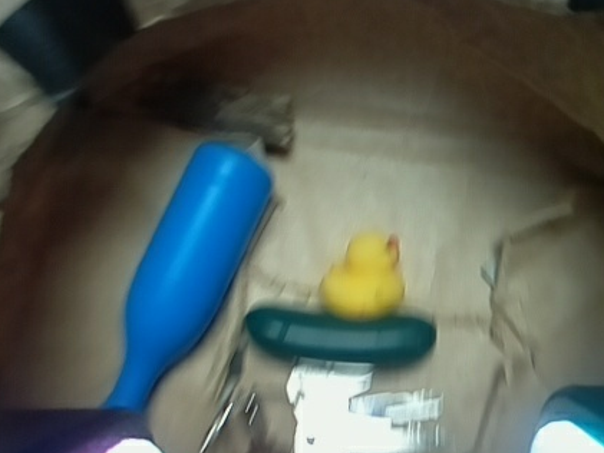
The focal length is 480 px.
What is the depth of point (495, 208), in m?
0.201
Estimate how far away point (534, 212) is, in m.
0.200
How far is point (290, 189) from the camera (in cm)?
20.2
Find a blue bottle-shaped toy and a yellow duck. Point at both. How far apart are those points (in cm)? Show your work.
Blue bottle-shaped toy: at (213, 215), depth ≈ 17.0 cm
Yellow duck: at (363, 287), depth ≈ 17.7 cm
Difference in the image plane ≈ 6.0 cm
Depth difference = 17.7 − 17.0 = 0.7 cm
Distance = √(difference in the image plane² + depth difference²) = √(6.0² + 0.7²) = 6.0 cm
